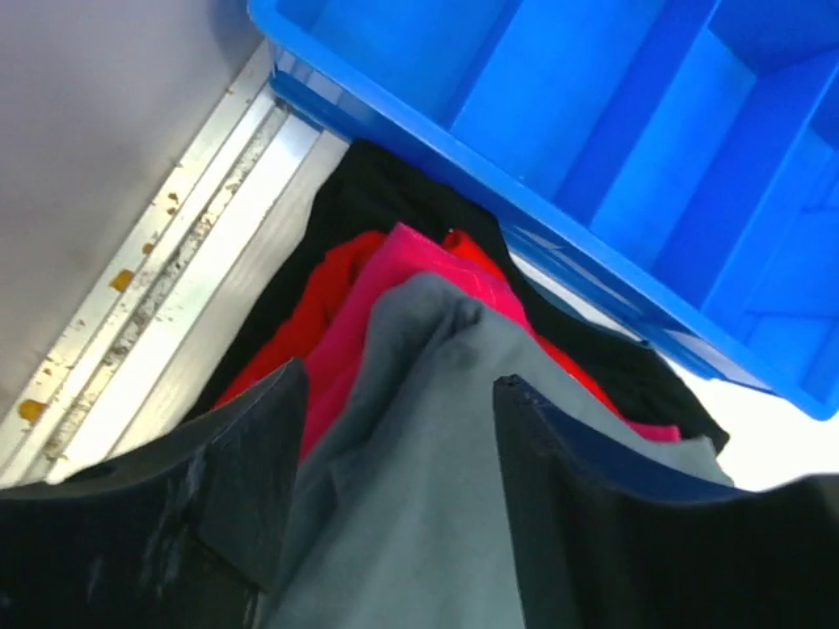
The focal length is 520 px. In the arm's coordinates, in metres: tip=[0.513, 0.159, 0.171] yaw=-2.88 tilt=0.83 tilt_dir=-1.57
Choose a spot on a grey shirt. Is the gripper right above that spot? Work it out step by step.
Grey shirt: pixel (420, 447)
Going straight down, the gripper lands at: (371, 363)
Gap right in the picture ≈ 0.012 m
Gap up in the picture ≈ -0.025 m
Picture right, in the arm's axes = (cos(yaw), sin(yaw)) = (cos(-2.88), sin(-2.88)) = (-0.966, -0.259)
Picture up, in the arm's axes = (-sin(yaw), cos(yaw)) = (0.259, -0.966)
Move = gap right × picture right + gap up × picture up = 0.012 × (-0.966, -0.259) + (-0.025) × (0.259, -0.966) = (-0.018, 0.021) m
New position = tip + move = (0.513, 0.159) + (-0.018, 0.021) = (0.495, 0.180) m
Length of the move = √((-0.018)² + 0.021²) = 0.028 m
Lined up (within 0.02 m)? 0.028 ≥ 0.02, so no
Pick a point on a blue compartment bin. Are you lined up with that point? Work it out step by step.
Blue compartment bin: pixel (590, 131)
Going straight down, the gripper lands at: (371, 363)
Gap right in the picture ≈ 0.154 m
Gap up in the picture ≈ 0.113 m
Picture right, in the arm's axes = (cos(yaw), sin(yaw)) = (cos(-2.88), sin(-2.88)) = (-0.966, -0.259)
Picture up, in the arm's axes = (-sin(yaw), cos(yaw)) = (0.259, -0.966)
Move = gap right × picture right + gap up × picture up = 0.154 × (-0.966, -0.259) + 0.113 × (0.259, -0.966) = (-0.119, -0.149) m
New position = tip + move = (0.513, 0.159) + (-0.119, -0.149) = (0.394, 0.010) m
Length of the move = √((-0.119)² + (-0.149)²) = 0.191 m
Lined up (within 0.02 m)? 0.191 ≥ 0.02, so no
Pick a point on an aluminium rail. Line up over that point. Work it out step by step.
Aluminium rail: pixel (172, 262)
Going straight down, the gripper lands at: (371, 363)
Gap right in the picture ≈ -0.082 m
Gap up in the picture ≈ 0.037 m
Picture right, in the arm's axes = (cos(yaw), sin(yaw)) = (cos(-2.88), sin(-2.88)) = (-0.966, -0.259)
Picture up, in the arm's axes = (-sin(yaw), cos(yaw)) = (0.259, -0.966)
Move = gap right × picture right + gap up × picture up = -0.082 × (-0.966, -0.259) + 0.037 × (0.259, -0.966) = (0.089, -0.015) m
New position = tip + move = (0.513, 0.159) + (0.089, -0.015) = (0.602, 0.144) m
Length of the move = √(0.089² + (-0.015)²) = 0.090 m
Lined up to begin with (within 0.02 m)? 0.090 ≥ 0.02, so no
